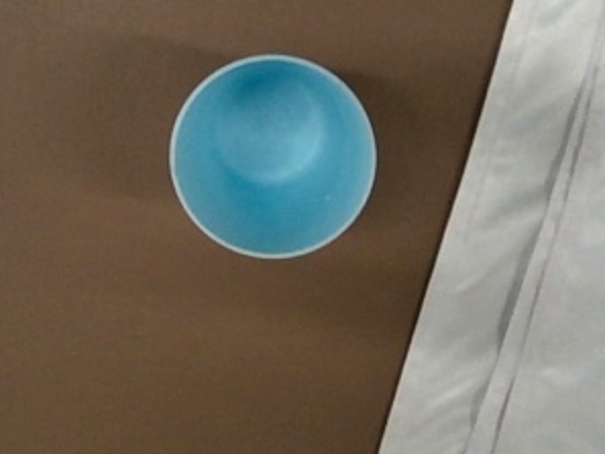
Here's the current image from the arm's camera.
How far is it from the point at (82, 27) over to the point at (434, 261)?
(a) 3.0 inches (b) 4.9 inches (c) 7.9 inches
c
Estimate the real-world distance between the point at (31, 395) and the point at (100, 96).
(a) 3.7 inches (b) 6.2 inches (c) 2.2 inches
b
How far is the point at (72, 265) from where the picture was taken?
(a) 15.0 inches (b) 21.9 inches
a
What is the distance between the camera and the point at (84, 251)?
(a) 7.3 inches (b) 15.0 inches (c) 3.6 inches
b
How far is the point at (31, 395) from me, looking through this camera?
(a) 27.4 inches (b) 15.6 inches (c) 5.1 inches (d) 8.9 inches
b
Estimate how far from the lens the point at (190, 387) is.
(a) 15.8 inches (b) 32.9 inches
a
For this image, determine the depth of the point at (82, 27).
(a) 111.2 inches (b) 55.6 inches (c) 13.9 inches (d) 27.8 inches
c
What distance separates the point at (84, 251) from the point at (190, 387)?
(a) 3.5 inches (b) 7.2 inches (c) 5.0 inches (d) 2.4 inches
a
